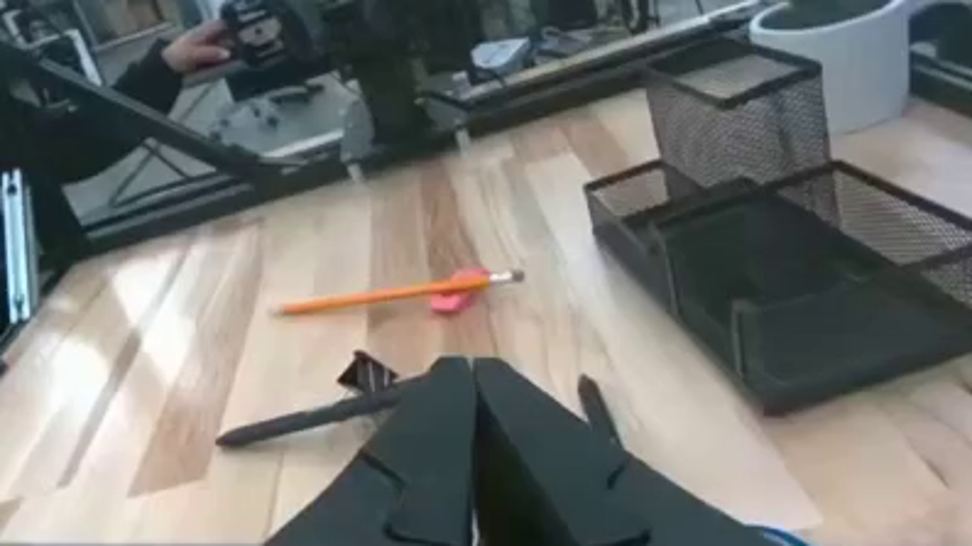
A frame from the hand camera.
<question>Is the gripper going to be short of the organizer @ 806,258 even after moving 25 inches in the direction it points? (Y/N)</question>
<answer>N</answer>
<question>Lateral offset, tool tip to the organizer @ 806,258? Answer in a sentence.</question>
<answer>Lining my fingers up with the organizer @ 806,258 takes a sideways move of 8.0 inches to the right.</answer>
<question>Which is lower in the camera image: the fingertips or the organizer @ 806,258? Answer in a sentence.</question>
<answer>In the camera image, the fingertips appear lower than the organizer @ 806,258.</answer>
